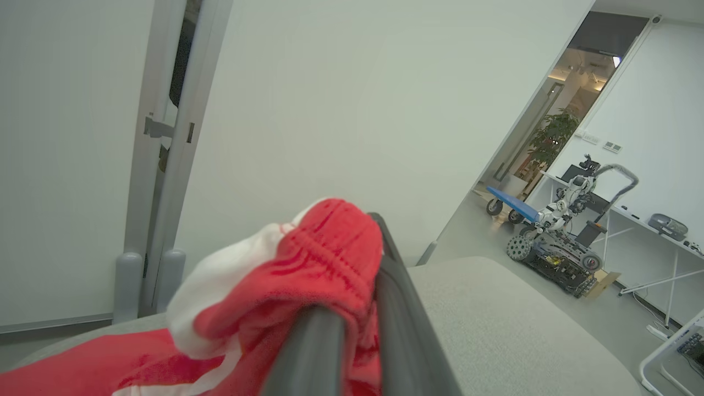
- Find the distance between the seat at (495,319) and the camera. Answer in centimeters.
= 52.6
- How far does the spot at pixel (652,105) lie from the point of view of this shot? Answer in centimeters.
= 210.9
- From where this photo was taken, how far away is the spot at pixel (616,188)? Answer in centimeters.
= 219.5
- How far back from the lens is the spot at pixel (172,16)? Answer in centimeters.
= 31.8
